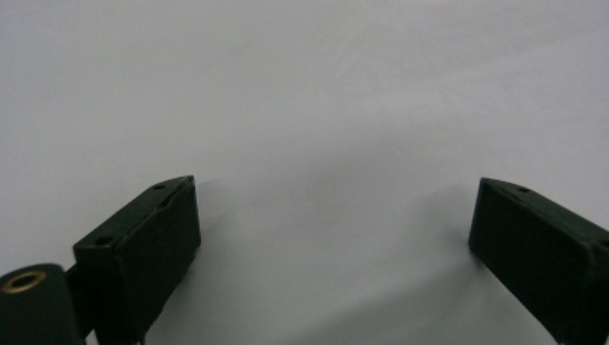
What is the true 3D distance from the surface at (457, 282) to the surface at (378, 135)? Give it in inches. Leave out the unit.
2.3

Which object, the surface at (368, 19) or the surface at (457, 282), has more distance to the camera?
surface at (368, 19)

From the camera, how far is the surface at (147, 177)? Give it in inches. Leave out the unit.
4.6

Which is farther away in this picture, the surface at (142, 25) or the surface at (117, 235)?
surface at (142, 25)

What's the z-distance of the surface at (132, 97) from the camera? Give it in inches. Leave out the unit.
5.2

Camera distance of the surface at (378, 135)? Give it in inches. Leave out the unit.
4.8

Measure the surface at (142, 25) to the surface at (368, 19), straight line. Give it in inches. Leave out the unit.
4.4

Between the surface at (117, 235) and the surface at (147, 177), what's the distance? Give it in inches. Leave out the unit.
2.4

